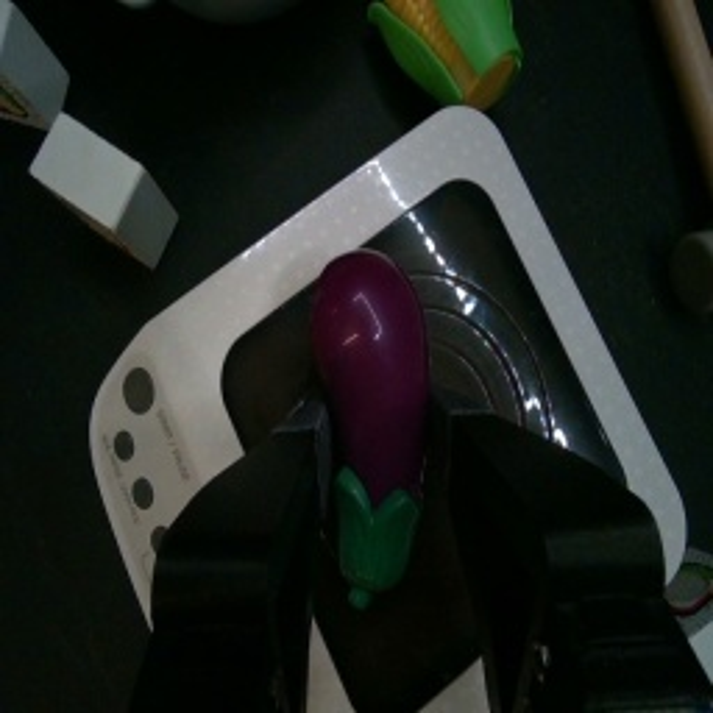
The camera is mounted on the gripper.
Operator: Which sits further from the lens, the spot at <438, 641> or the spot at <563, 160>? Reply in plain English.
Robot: The spot at <563, 160> is the more distant one.
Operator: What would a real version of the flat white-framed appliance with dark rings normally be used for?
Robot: It looks like a cooktop, which is used to heat pots and pans for cooking.
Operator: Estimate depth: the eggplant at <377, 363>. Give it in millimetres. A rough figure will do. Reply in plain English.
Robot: 116 mm.
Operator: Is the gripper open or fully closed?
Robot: Partly open, around the eggplant
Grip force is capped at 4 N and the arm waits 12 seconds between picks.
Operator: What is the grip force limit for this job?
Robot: The grip force limit is 4 N.
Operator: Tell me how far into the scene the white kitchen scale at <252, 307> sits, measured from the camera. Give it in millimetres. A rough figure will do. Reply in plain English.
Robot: The white kitchen scale at <252, 307> sits about 146 mm away.
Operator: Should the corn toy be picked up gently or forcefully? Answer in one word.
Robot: Gently
